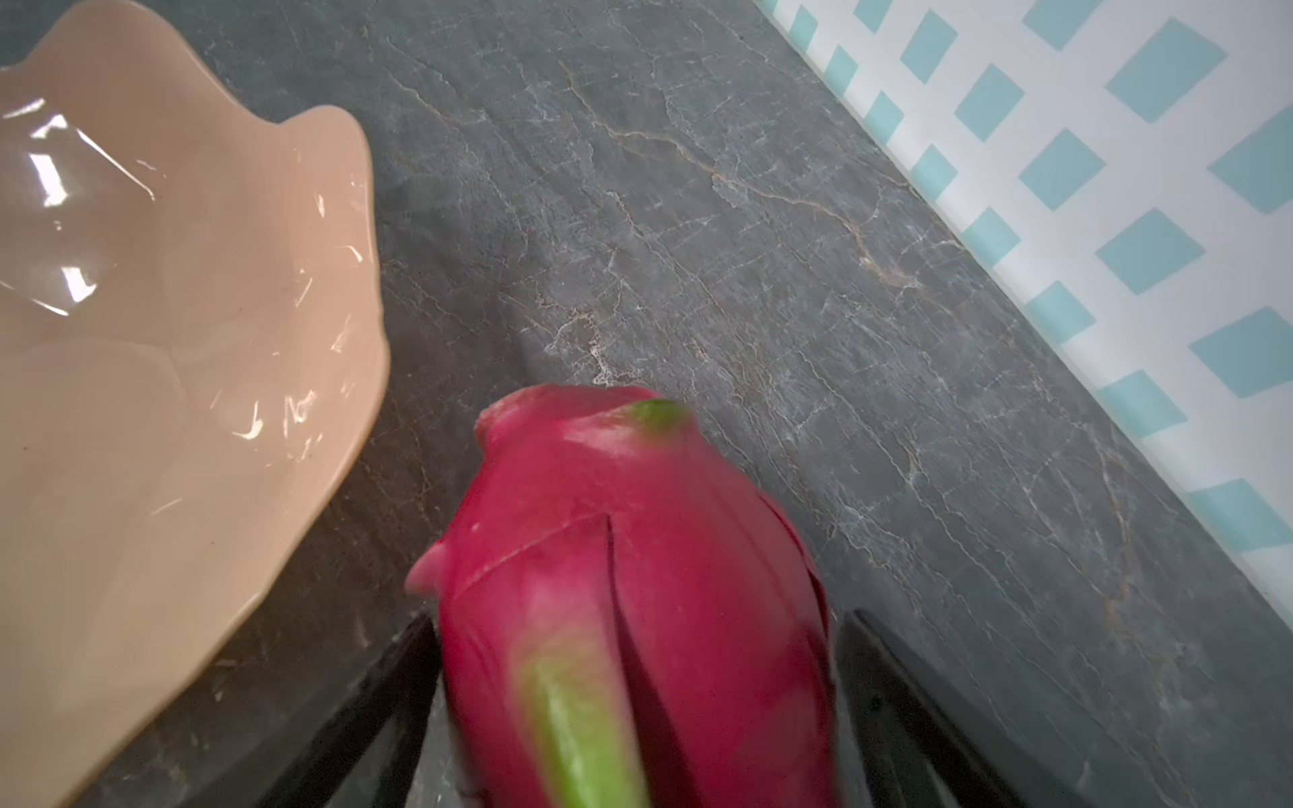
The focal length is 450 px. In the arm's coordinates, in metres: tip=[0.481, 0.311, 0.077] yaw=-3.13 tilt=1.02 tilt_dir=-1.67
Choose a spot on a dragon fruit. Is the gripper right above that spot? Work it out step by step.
Dragon fruit: pixel (621, 576)
Where the gripper would land: (630, 644)
Gap right in the picture ~ -0.006 m
Gap up in the picture ~ 0.009 m
Picture right, in the arm's axes = (cos(yaw), sin(yaw)) = (cos(-3.13), sin(-3.13)) = (-1.000, -0.012)
Picture up, in the arm's axes = (-sin(yaw), cos(yaw)) = (0.012, -1.000)
Move = gap right * picture right + gap up * picture up = -0.006 * (-1.000, -0.012) + 0.009 * (0.012, -1.000) = (0.006, -0.009) m
Goal = tip + move = (0.481, 0.311) + (0.006, -0.009) = (0.487, 0.302) m
Distance to move = sqrt(0.006**2 + (-0.009)**2) = 0.011 m
Lined up (within 0.02 m)? 0.011 < 0.02, so yes
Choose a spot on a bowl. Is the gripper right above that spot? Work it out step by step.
Bowl: pixel (195, 355)
Where the gripper would land: (630, 644)
Gap right in the picture ~ -0.150 m
Gap up in the picture ~ 0.090 m
Picture right, in the arm's axes = (cos(yaw), sin(yaw)) = (cos(-3.13), sin(-3.13)) = (-1.000, -0.012)
Picture up, in the arm's axes = (-sin(yaw), cos(yaw)) = (0.012, -1.000)
Move = gap right * picture right + gap up * picture up = -0.150 * (-1.000, -0.012) + 0.090 * (0.012, -1.000) = (0.151, -0.088) m
Goal = tip + move = (0.481, 0.311) + (0.151, -0.088) = (0.632, 0.223) m
Distance to move = sqrt(0.151**2 + (-0.088)**2) = 0.175 m
Lined up (within 0.02 m)? 0.175 >= 0.02, so no
